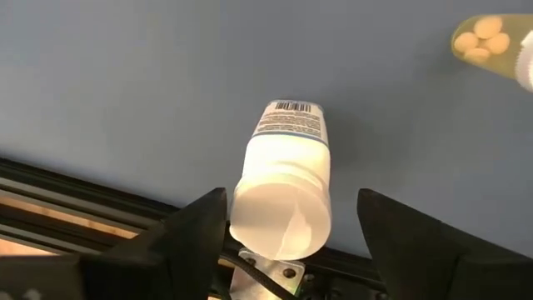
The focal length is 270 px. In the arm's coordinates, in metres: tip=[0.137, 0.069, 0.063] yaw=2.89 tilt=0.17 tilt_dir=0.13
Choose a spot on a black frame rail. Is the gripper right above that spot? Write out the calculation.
Black frame rail: at (101, 209)
Going straight down, the gripper lands at: (293, 199)
Gap right in the picture: about -0.158 m
Gap up in the picture: about -0.065 m
Picture right, in the arm's axes = (cos(yaw), sin(yaw)) = (cos(2.89), sin(2.89)) = (-0.969, 0.249)
Picture up, in the arm's axes = (-sin(yaw), cos(yaw)) = (-0.249, -0.969)
Move = gap right * picture right + gap up * picture up = -0.158 * (-0.969, 0.249) + (-0.065) * (-0.249, -0.969) = (0.169, 0.024) m
Goal = tip + move = (0.137, 0.069) + (0.169, 0.024) = (0.306, 0.093) m
Distance to move = sqrt(0.169^2 + 0.024^2) = 0.171 m
Lined up (within 0.02 m)? 0.171 >= 0.02, so no
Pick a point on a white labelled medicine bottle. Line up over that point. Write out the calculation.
White labelled medicine bottle: at (283, 187)
Going straight down, the gripper lands at: (293, 199)
Gap right in the picture: about -0.003 m
Gap up in the picture: about 0.013 m
Picture right, in the arm's axes = (cos(yaw), sin(yaw)) = (cos(2.89), sin(2.89)) = (-0.969, 0.249)
Picture up, in the arm's axes = (-sin(yaw), cos(yaw)) = (-0.249, -0.969)
Move = gap right * picture right + gap up * picture up = -0.003 * (-0.969, 0.249) + 0.013 * (-0.249, -0.969) = (0.000, -0.013) m
Goal = tip + move = (0.137, 0.069) + (0.000, -0.013) = (0.137, 0.056) m
Distance to move = sqrt(0.000^2 + (-0.013)^2) = 0.013 m
Lined up to begin with (within 0.02 m)? 0.013 < 0.02, so yes
